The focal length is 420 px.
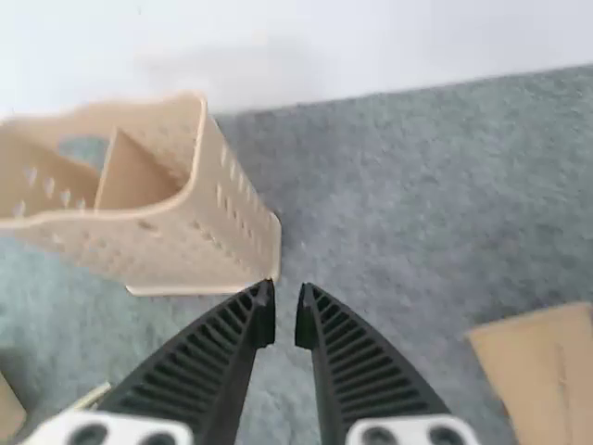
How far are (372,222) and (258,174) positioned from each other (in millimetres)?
120

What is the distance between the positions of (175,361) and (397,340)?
0.242 meters

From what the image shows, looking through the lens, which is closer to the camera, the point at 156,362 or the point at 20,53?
the point at 156,362

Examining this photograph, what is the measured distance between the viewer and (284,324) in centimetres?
33.9

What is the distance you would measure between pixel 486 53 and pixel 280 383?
12.99 inches

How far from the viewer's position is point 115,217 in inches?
8.68

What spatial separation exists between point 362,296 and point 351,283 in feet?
0.045

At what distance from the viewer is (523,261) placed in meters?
0.308

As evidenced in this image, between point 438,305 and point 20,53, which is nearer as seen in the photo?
point 438,305

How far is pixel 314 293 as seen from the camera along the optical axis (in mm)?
124

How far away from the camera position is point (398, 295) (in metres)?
0.320

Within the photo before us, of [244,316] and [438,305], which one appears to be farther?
[438,305]

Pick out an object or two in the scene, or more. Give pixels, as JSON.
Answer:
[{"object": "upright basket", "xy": [140, 223]}]

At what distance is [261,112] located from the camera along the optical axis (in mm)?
431

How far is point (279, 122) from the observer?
0.417 metres

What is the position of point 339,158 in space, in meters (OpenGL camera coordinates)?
(0.042, 0.055, -0.383)

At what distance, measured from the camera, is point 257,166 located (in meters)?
0.405

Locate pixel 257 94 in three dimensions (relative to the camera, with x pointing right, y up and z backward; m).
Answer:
(-0.037, 0.129, -0.437)
